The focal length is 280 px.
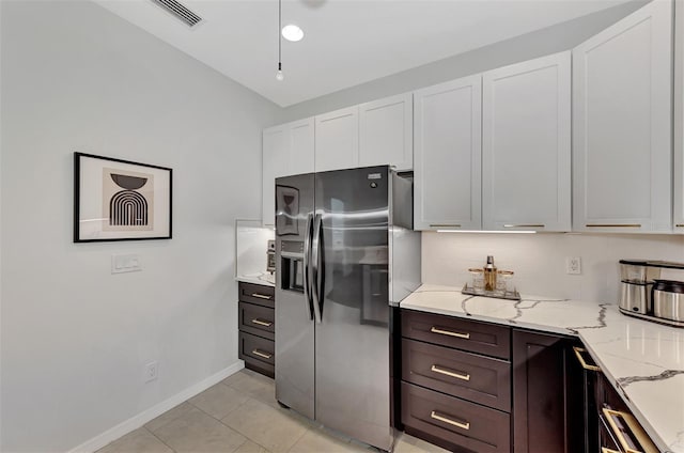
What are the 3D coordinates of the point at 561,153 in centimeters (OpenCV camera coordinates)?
(129, -43, 165)

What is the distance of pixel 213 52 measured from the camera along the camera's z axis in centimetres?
226

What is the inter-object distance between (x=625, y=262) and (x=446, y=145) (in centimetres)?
122

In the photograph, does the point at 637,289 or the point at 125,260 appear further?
the point at 125,260

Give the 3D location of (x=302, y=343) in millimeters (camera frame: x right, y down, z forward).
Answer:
(-282, 845, 2021)

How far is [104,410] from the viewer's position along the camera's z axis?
1.80 m

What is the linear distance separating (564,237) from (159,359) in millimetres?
3049

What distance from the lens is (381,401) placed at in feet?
5.70

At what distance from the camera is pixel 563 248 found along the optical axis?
1913 mm

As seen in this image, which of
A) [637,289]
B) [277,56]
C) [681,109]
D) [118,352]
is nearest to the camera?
[681,109]

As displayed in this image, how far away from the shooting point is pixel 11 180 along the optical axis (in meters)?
1.45

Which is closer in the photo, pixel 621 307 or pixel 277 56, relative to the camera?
pixel 621 307

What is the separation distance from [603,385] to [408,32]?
90.1 inches

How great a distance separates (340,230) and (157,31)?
6.44 feet

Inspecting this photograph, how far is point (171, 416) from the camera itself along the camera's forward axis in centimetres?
207

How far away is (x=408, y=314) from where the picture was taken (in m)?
1.80

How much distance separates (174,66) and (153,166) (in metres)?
0.83

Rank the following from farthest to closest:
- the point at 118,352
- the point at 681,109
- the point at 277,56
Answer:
the point at 277,56
the point at 118,352
the point at 681,109

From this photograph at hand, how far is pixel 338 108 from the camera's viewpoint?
285 centimetres

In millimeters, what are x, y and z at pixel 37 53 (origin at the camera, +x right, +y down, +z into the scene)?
(-1667, -946, 1534)

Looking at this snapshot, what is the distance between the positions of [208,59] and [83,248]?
5.66 feet

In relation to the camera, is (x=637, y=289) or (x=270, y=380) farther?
(x=270, y=380)

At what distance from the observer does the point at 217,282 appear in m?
2.54
